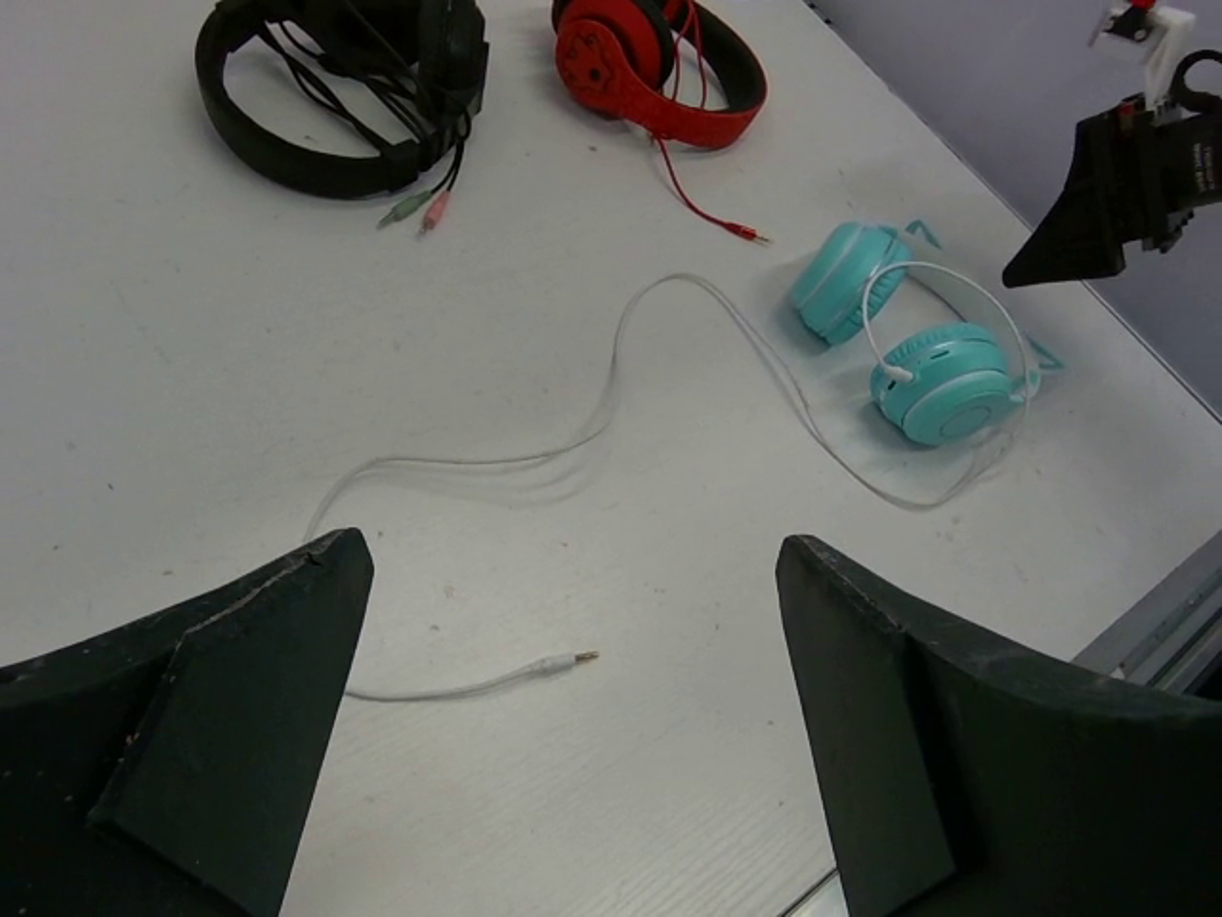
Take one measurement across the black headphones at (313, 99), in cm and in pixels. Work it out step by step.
Physical span: about 16.8 cm
Opposite edges: (203, 99), (480, 99)
Apparent span = 480 - 203 = 277 px
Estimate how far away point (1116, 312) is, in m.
0.683
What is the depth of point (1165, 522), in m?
0.547
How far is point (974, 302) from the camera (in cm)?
61.3
